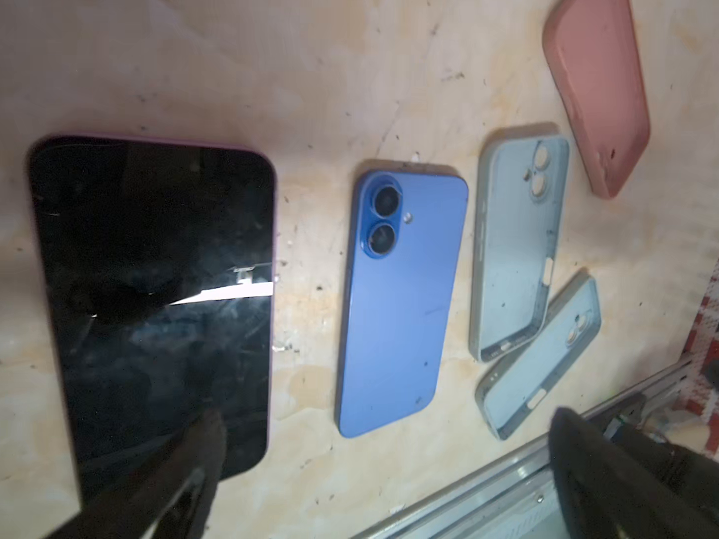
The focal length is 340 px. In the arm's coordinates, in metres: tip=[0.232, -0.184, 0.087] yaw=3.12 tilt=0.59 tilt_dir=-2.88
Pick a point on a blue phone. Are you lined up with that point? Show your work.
Blue phone: at (407, 207)
Going straight down, the gripper lands at: (288, 303)
Gap right in the picture ~ 0.062 m
Gap up in the picture ~ 0.038 m
Picture right, in the arm's axes = (cos(yaw), sin(yaw)) = (cos(3.12), sin(3.12)) = (-1.000, 0.022)
Picture up, in the arm's axes = (-sin(yaw), cos(yaw)) = (-0.022, -1.000)
Move = gap right * picture right + gap up * picture up = 0.062 * (-1.000, 0.022) + 0.038 * (-0.022, -1.000) = (-0.063, -0.037) m
New position = tip + move = (0.232, -0.184) + (-0.063, -0.037) = (0.169, -0.221) m
Distance to move = sqrt((-0.063)**2 + (-0.037)**2) = 0.073 m
Lined up (within 0.02 m)? 0.073 >= 0.02, so no
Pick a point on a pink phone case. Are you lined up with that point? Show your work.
Pink phone case: at (592, 56)
Going straight down, the gripper lands at: (288, 303)
Gap right in the picture ~ 0.213 m
Gap up in the picture ~ 0.118 m
Picture right, in the arm's axes = (cos(yaw), sin(yaw)) = (cos(3.12), sin(3.12)) = (-1.000, 0.022)
Picture up, in the arm's axes = (-sin(yaw), cos(yaw)) = (-0.022, -1.000)
Move = gap right * picture right + gap up * picture up = 0.213 * (-1.000, 0.022) + 0.118 * (-0.022, -1.000) = (-0.216, -0.113) m
New position = tip + move = (0.232, -0.184) + (-0.216, -0.113) = (0.016, -0.297) m
Distance to move = sqrt((-0.216)**2 + (-0.113)**2) = 0.244 m
Lined up (within 0.02 m)? 0.244 >= 0.02, so no
